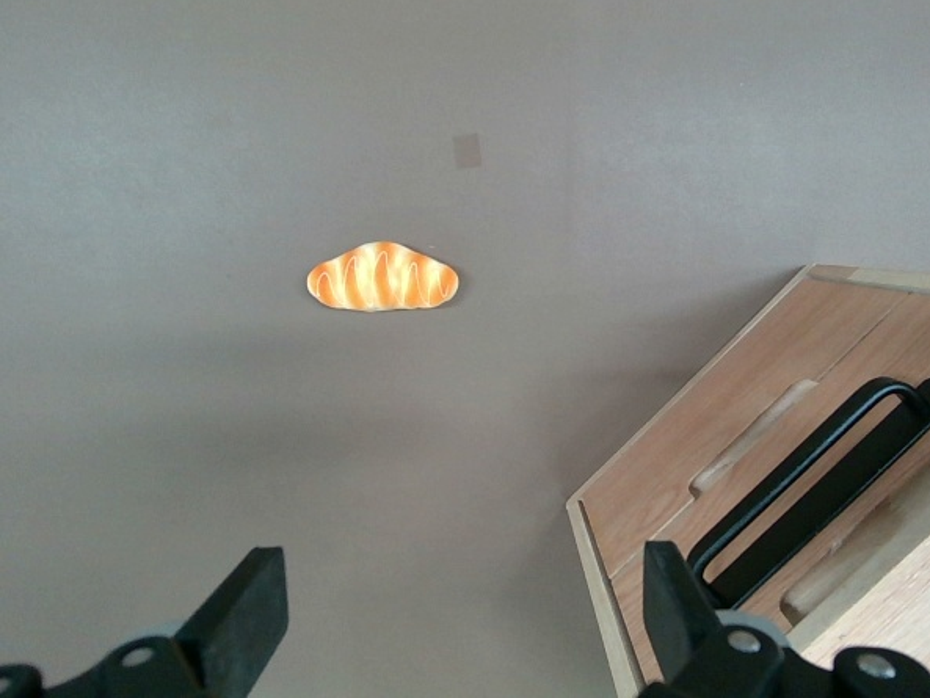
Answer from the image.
Q1. How far ahead of the fingertips, in the direction they point, is the handle at 824,480? (Unit: millimetres) Format: JSON
A1. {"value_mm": 169}

Q2. Can you tell me the distance from the gripper's fingers to the roll at 381,279? (Unit: millimetres) Format: JSON
A2. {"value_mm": 394}

Q3. Give the lateral move that would center the gripper on the top drawer at 886,487. (Unit: millimetres) Format: JSON Count right as positive.
A3. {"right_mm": 211}

